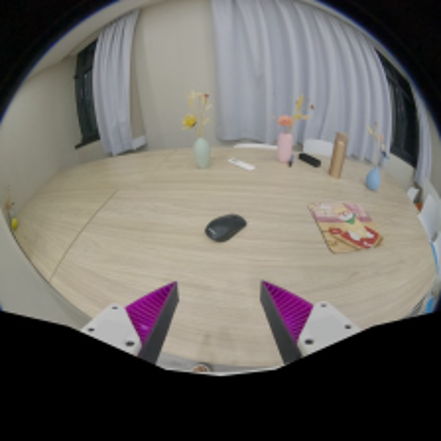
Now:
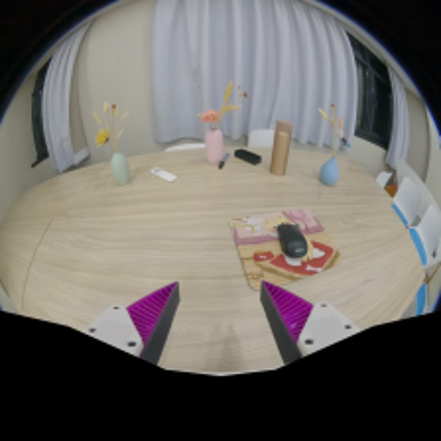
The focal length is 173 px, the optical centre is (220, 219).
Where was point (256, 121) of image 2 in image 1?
[310, 131]
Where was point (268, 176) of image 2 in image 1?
[328, 177]
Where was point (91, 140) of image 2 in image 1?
[150, 129]
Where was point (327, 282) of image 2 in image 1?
[377, 256]
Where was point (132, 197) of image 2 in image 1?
[216, 178]
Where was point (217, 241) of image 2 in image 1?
[301, 217]
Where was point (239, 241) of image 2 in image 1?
[317, 218]
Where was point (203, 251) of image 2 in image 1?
[292, 222]
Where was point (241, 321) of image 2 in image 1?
[326, 274]
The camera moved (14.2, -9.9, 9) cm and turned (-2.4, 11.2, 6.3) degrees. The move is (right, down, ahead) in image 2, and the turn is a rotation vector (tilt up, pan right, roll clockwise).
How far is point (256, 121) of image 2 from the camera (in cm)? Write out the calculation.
Match in image 1: (310, 131)
Lens distortion: too large to triangulate
Depth ≈ 106.8 cm
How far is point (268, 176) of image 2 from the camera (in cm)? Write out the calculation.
Match in image 1: (328, 177)
Lens distortion: too large to triangulate
Depth ≈ 63.3 cm
